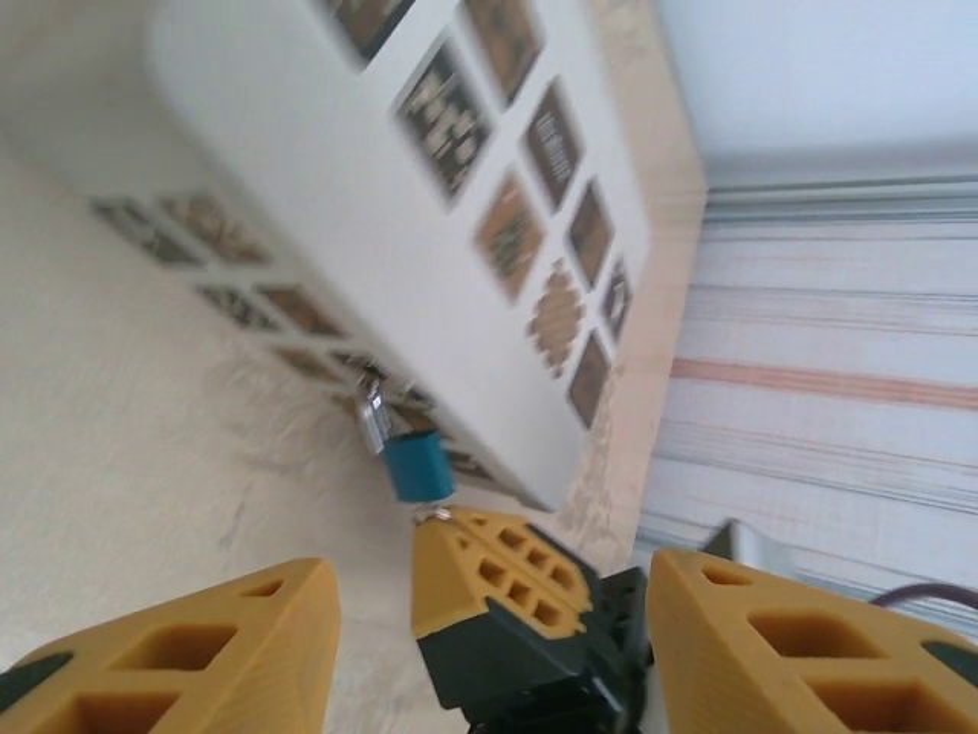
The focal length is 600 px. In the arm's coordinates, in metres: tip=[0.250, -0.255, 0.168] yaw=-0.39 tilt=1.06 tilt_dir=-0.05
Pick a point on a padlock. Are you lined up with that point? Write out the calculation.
Padlock: at (416, 459)
Going straight down, the gripper lands at: (34, 437)
Offset right in the image ≈ 0.087 m
Offset up in the image ≈ -0.018 m
Image right, in the arm's axes = (cos(yaw), sin(yaw)) = (cos(-0.39), sin(-0.39)) = (0.925, -0.380)
Image up, in the arm's axes = (-sin(yaw), cos(yaw)) = (0.380, 0.925)
Move = offset right * image right + offset up * image up = 0.087 * (0.925, -0.380) + (-0.018) * (0.380, 0.925) = (0.074, -0.050) m
New position = tip + move = (0.250, -0.255) + (0.074, -0.050) = (0.324, -0.305) m
Distance to move = sqrt(0.074^2 + (-0.050)^2) = 0.089 m
Lined up (within 0.02 m)? 0.089 >= 0.02, so no
